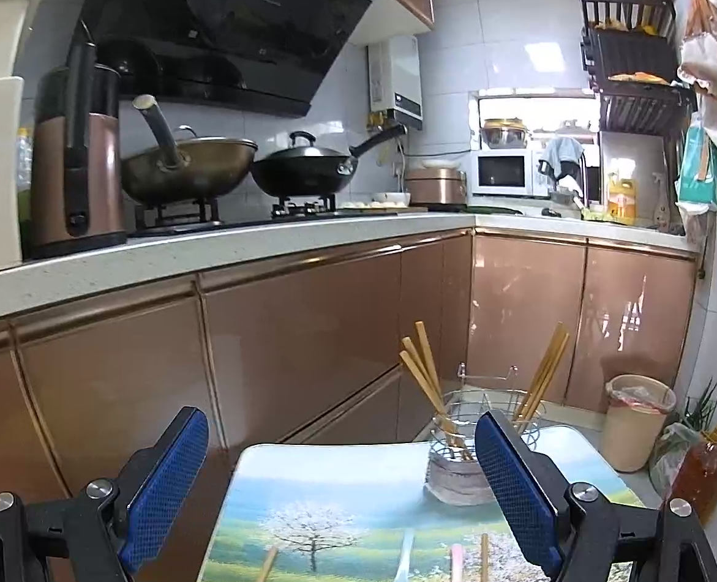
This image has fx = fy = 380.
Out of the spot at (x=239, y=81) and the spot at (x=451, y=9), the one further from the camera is the spot at (x=451, y=9).
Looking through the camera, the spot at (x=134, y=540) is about 5.7 cm away.
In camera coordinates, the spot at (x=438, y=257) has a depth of 114.6 cm.
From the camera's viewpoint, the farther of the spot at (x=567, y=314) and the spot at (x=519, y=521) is the spot at (x=567, y=314).
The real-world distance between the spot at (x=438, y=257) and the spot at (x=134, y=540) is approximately 113.9 cm.
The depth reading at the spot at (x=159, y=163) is 58.9 cm.
